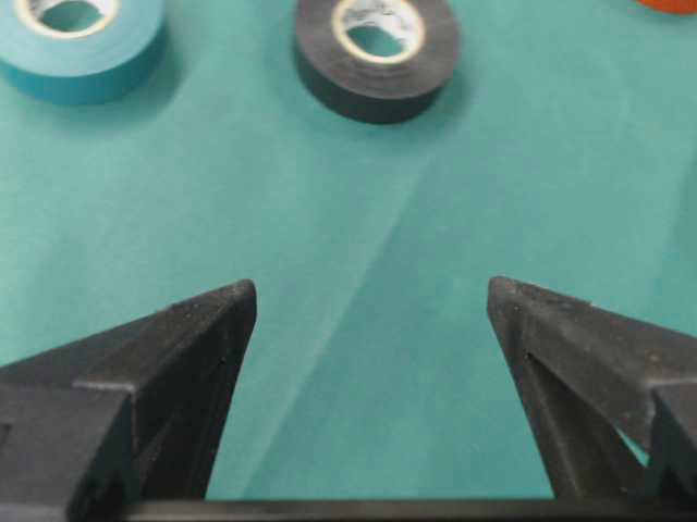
**Question:** What's the z-distance of the desk near (361, 326) from the camera in centimeters? Digits only.
**Answer:** 26.2

**Question:** What's the z-distance of the light-blue roll near (77, 42) from the camera in centimeters? Digits only.
**Answer:** 26.6

**Question:** What's the z-distance of the black tape near (376, 56) from the camera in centimeters? Digits only.
**Answer:** 31.0

**Question:** What's the z-distance of pixel (46, 367) from the camera in centimeters? Digits only.
**Answer:** 9.6

**Question:** What's the z-distance of pixel (631, 69) from the camera in centimeters? Digits only.
**Answer:** 33.1

**Question:** What's the z-distance of pixel (274, 220) from the camera in centimeters? Digits only.
**Answer:** 27.3

**Question:** From pixel (508, 335), how far is the desk near (361, 326) in centimeters? Digits only.
**Answer:** 12.2

